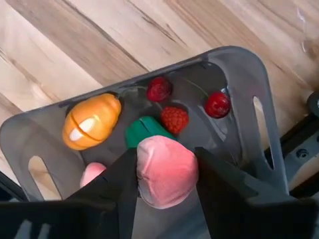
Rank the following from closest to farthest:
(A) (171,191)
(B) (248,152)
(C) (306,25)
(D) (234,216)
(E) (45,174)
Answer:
(D) (234,216) → (A) (171,191) → (C) (306,25) → (B) (248,152) → (E) (45,174)

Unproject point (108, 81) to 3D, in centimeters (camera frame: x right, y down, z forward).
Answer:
(-5.2, -3.9, 21.8)

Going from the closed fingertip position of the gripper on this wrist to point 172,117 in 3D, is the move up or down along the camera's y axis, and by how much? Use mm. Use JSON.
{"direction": "up", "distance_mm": 20}

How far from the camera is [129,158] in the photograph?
89mm

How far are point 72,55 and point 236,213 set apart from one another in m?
0.208

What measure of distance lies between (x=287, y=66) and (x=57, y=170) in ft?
0.882

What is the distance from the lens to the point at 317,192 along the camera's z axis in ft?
0.705

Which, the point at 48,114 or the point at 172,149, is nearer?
the point at 172,149

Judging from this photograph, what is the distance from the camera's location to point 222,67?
0.205 metres

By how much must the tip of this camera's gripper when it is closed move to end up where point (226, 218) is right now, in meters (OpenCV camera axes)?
(0.017, 0.013, -0.039)

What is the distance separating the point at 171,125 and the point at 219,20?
103mm

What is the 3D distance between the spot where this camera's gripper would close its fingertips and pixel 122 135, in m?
0.130

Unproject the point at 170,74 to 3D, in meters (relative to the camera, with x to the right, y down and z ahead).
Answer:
(0.010, -0.044, 0.210)

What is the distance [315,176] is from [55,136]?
0.922ft

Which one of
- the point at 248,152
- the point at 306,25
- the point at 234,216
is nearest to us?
the point at 234,216

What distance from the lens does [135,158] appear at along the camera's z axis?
9.2 centimetres

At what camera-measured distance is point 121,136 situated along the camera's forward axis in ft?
0.759

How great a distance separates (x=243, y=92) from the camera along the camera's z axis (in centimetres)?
21.0

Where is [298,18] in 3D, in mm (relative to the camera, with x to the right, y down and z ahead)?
(118, -86, 188)

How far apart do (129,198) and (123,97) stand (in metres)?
0.152

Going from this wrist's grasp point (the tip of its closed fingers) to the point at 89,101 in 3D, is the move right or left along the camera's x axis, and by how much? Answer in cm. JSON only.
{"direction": "left", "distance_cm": 7.2}

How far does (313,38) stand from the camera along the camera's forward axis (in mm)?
192

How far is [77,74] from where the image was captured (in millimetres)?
219

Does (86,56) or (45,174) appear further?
(45,174)

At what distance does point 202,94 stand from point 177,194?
139 millimetres

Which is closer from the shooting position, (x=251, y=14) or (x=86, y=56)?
(x=251, y=14)

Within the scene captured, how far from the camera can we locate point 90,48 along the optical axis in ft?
0.687
